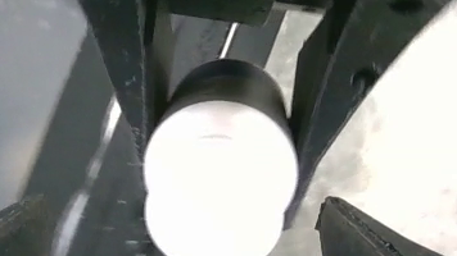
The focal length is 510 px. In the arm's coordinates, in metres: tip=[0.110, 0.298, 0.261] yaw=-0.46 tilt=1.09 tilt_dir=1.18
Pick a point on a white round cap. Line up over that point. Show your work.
White round cap: pixel (220, 160)
Going straight down, the gripper lands at: (184, 208)
Offset right in the picture ~ 0.012 m
Offset up in the picture ~ 0.012 m
Picture right, in the arm's axes = (cos(yaw), sin(yaw)) = (cos(-0.46), sin(-0.46)) = (0.896, -0.444)
Picture up, in the arm's axes = (-sin(yaw), cos(yaw)) = (0.444, 0.896)
Move = offset right * picture right + offset up * picture up = 0.012 * (0.896, -0.444) + 0.012 * (0.444, 0.896) = (0.016, 0.005) m
Goal = tip + move = (0.110, 0.298) + (0.016, 0.005) = (0.126, 0.303) m
Distance to move = sqrt(0.016**2 + 0.005**2) = 0.017 m
Lined up to begin with (within 0.02 m)? 0.017 < 0.02, so yes
